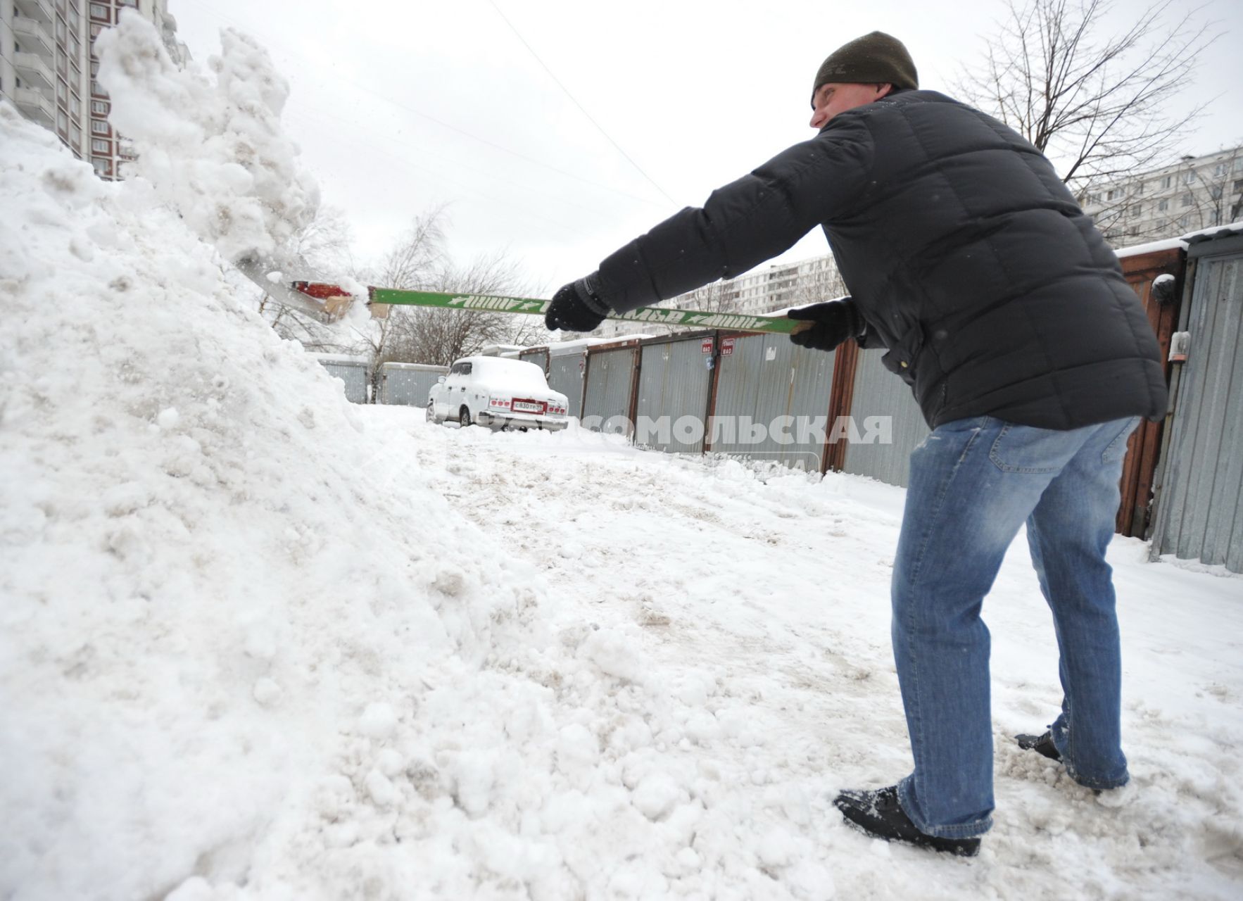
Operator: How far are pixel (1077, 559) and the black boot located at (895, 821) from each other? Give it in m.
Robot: 0.575
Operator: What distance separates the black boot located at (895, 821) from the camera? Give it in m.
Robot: 1.265
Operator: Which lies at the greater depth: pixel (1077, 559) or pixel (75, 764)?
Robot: pixel (1077, 559)
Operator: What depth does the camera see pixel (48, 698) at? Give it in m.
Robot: 0.957
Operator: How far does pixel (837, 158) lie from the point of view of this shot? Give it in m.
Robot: 1.196
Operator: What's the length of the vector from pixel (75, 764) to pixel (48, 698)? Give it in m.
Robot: 0.097
